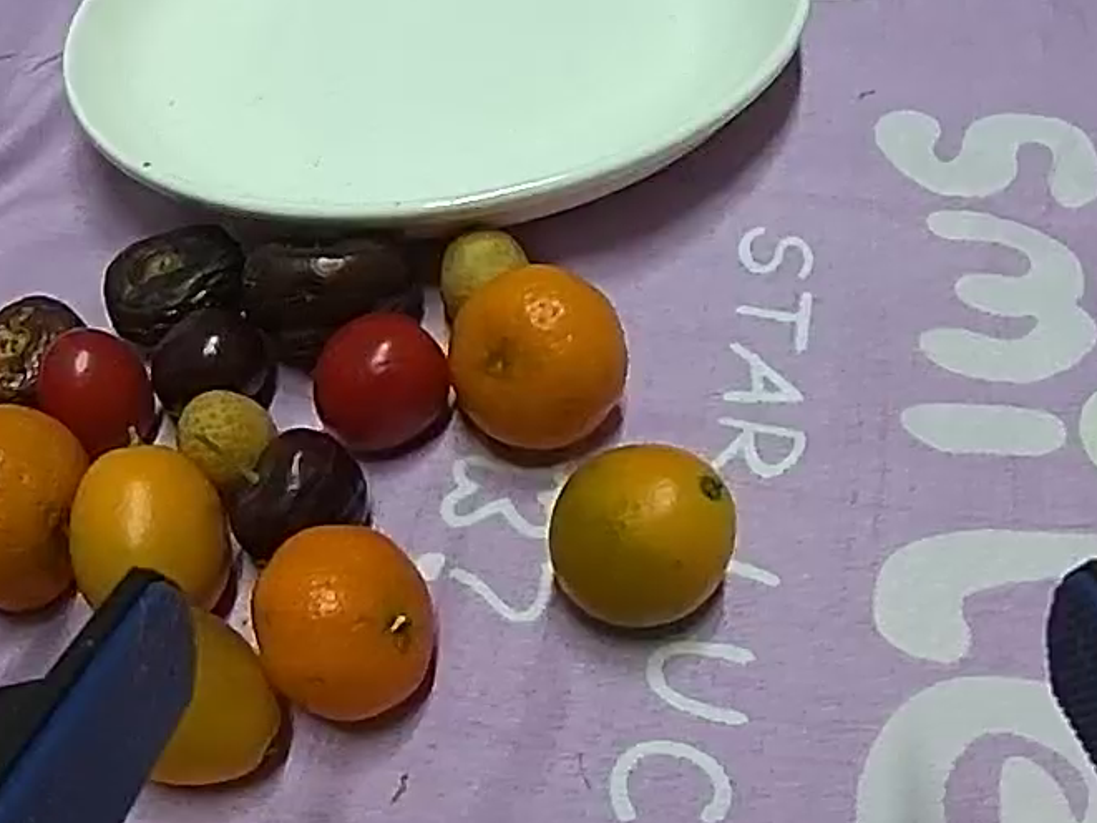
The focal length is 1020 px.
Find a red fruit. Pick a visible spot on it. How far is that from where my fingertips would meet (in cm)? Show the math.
Where the fingertips would meet: at (638, 566), depth ≈ 12.9 cm
Red fruit: at (379, 387), depth ≈ 22.0 cm
Forward = object depth − fingertip depth = 22.0 − 12.9 = 9.1 cm
Right of the fingertips ≈ -5.6 cm
Down from the fingertips ≈ -1.4 cm
Straight-line distance = √(forward² + right² + down²) = √(9.1² + (-5.6)² + (-1.4)²) = 10.8 cm
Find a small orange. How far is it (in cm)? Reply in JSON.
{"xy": [342, 604], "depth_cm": 17.4}
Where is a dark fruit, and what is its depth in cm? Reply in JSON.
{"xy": [195, 267], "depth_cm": 24.8}
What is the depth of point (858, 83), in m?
0.333
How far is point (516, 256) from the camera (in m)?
0.252
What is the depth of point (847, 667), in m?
0.193
